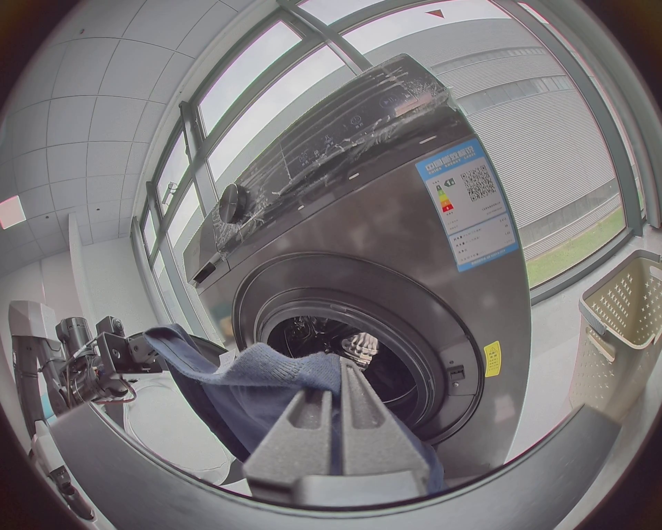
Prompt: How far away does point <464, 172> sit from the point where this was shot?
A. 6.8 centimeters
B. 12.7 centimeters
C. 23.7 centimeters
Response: B.

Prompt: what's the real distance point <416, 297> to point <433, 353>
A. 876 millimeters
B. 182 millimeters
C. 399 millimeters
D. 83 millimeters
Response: D.

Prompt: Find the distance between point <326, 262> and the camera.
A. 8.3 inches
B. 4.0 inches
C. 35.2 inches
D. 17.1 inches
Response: A.

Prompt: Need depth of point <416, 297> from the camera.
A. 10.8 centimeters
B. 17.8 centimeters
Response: B.

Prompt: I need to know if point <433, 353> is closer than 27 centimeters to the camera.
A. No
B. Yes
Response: B.

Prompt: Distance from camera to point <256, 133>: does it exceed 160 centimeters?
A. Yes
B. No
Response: B.

